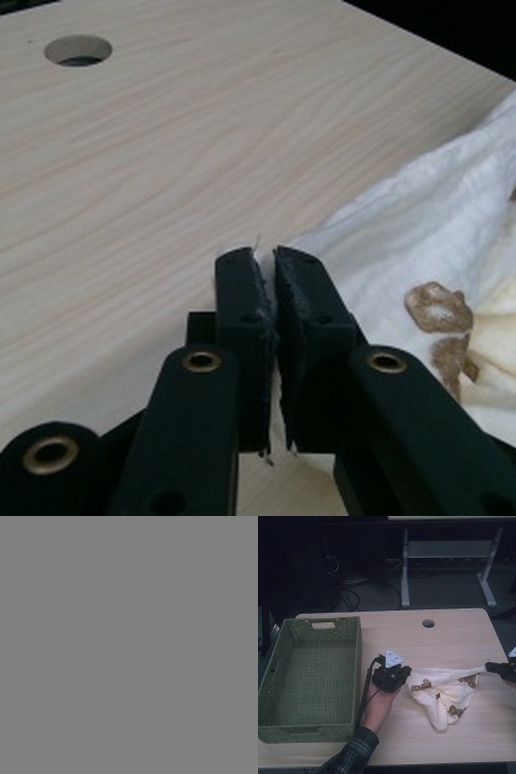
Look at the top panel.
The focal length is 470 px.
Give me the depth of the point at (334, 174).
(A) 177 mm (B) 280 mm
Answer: B
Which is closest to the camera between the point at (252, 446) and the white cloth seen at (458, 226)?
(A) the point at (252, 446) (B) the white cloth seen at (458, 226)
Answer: A
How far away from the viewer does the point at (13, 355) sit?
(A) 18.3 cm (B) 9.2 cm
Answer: A
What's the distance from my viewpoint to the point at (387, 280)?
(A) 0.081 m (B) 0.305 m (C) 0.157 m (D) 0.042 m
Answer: C
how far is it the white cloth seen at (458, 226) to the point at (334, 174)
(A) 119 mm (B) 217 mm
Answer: A
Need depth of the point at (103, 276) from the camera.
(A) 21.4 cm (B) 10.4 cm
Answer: A
